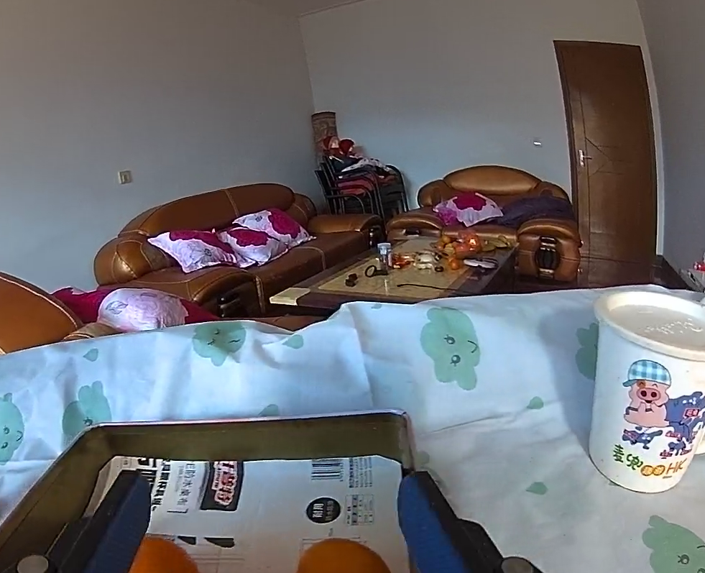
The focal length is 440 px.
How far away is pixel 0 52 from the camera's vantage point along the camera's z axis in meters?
1.716

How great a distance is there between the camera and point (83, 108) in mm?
2299

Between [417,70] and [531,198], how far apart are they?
1.751 meters

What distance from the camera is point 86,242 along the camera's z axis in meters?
2.378

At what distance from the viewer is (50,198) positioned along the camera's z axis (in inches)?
84.16

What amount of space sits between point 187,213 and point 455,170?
2635 millimetres

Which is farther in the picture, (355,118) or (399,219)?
(355,118)

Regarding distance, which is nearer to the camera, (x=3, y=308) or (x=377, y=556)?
(x=377, y=556)

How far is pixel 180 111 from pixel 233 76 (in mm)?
765

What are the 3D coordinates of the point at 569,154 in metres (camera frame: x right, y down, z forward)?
(2.109, -1.324, 3.761)

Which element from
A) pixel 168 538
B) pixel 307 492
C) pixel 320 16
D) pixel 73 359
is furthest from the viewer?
pixel 320 16

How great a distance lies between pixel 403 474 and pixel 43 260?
261.7 cm

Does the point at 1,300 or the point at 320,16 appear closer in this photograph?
the point at 1,300

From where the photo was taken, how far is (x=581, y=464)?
0.236 metres

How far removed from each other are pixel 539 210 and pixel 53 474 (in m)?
3.653

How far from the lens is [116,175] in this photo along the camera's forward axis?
100.75 inches

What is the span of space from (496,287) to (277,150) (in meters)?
2.857

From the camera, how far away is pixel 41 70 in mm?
1987

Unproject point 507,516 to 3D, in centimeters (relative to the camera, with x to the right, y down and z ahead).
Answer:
(8.7, 11.6, 20.1)

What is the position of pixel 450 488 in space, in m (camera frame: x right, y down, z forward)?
(0.060, 0.111, 0.229)

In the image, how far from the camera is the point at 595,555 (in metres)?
0.165

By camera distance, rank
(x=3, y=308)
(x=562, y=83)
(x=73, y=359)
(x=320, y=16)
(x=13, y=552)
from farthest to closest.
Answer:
(x=320, y=16) > (x=562, y=83) > (x=3, y=308) > (x=73, y=359) > (x=13, y=552)

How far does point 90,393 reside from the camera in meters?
0.295
